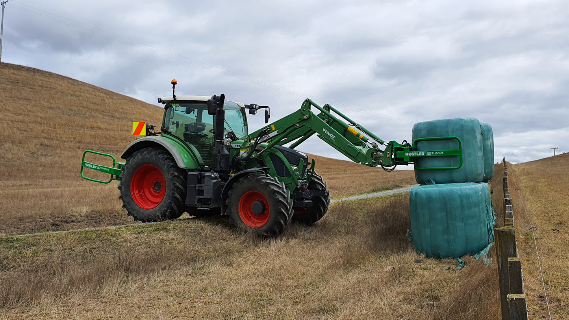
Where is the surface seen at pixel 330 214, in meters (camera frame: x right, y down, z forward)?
(1.18, 1.40, 11.14)

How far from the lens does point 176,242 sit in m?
7.55

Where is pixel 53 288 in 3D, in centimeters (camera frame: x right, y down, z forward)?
(-285, 158, 536)

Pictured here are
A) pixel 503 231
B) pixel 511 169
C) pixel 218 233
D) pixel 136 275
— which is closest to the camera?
pixel 503 231

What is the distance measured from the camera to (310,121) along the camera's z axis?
27.9 ft

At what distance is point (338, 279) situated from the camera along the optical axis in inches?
223

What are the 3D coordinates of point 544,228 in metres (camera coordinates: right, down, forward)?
(5.08, 1.35, 8.48)

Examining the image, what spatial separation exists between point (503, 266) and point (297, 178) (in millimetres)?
5500

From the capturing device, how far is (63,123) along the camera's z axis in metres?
34.2

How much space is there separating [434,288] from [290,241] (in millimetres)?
3275

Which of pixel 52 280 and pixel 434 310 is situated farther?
pixel 52 280

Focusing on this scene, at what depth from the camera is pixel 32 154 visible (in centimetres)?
2658

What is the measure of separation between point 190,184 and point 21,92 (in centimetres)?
3854

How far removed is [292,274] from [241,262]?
1.14 m

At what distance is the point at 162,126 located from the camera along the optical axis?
402 inches

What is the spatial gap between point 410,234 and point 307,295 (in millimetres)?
3026

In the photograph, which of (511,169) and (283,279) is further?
(511,169)

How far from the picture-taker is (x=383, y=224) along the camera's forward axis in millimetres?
8812

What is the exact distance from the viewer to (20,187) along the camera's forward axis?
19344 millimetres

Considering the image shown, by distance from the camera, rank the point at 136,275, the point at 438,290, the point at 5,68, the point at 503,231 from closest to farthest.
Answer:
the point at 503,231 < the point at 438,290 < the point at 136,275 < the point at 5,68

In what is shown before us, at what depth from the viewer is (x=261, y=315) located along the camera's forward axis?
4.68 metres

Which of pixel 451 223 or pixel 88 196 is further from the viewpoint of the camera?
pixel 88 196

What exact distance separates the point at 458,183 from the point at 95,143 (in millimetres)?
29669
